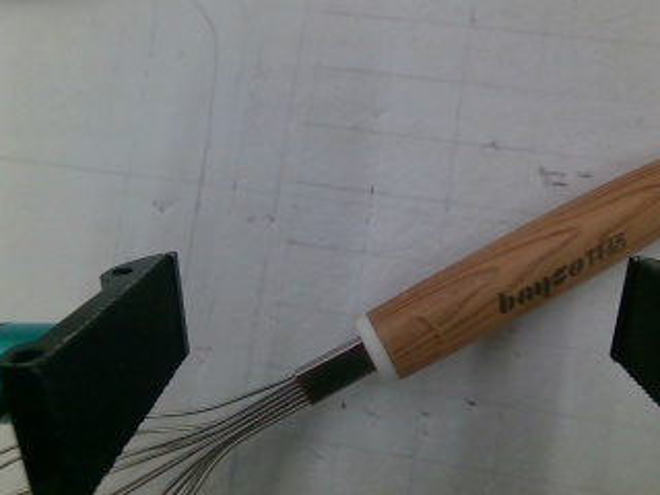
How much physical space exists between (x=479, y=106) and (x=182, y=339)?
10.8cm

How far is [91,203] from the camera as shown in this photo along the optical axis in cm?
14.7

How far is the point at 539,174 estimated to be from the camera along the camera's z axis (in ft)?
0.433

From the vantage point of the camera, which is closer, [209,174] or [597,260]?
[597,260]

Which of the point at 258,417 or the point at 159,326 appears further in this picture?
the point at 258,417

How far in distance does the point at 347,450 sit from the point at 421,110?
105 mm

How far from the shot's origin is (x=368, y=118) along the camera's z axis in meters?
0.140

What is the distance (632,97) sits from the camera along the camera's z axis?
13.1 cm

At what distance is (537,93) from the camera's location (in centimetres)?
13.5

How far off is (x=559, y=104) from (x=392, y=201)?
0.196 feet

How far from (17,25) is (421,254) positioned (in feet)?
0.517

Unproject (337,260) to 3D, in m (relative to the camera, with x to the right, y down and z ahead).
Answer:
(0.002, 0.004, 0.136)

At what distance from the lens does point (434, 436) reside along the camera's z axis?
0.126 metres

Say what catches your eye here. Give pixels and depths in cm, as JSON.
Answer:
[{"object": "light wooden handle", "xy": [555, 256], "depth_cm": 11.2}]

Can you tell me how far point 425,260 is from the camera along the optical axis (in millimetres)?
133

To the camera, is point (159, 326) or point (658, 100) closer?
point (159, 326)

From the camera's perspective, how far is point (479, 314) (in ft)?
0.366

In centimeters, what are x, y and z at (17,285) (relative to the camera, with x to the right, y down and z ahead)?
(-9.9, 1.2, 14.7)
